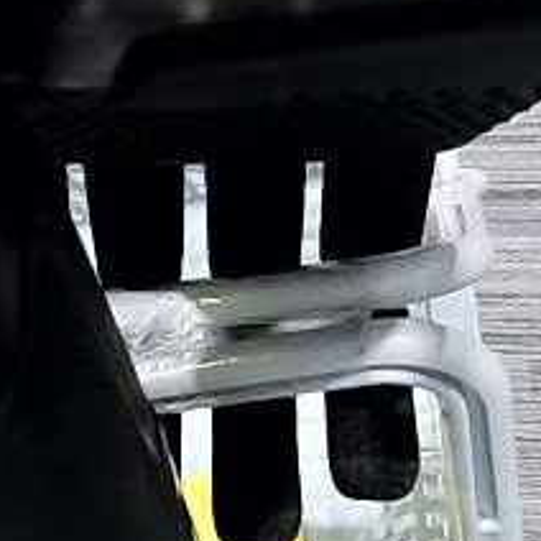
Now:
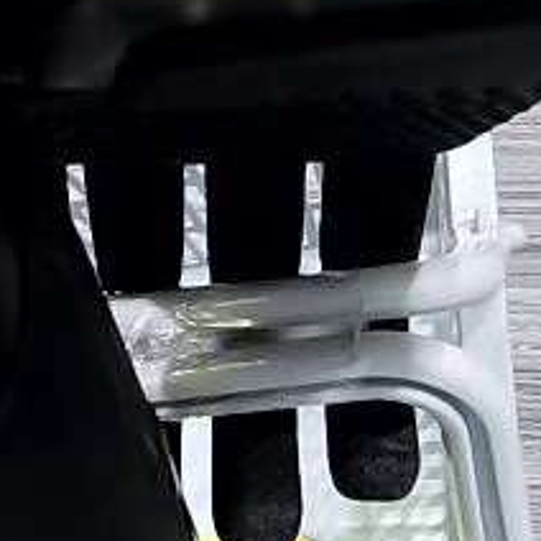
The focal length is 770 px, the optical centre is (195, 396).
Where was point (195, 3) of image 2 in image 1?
on the gripper
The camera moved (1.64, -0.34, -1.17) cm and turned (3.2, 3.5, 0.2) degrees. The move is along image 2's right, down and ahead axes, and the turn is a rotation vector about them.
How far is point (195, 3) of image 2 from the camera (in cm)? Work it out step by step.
Match in image 1: it moves with the camera, so can't triangulate
Depth ≈ 4.8 cm
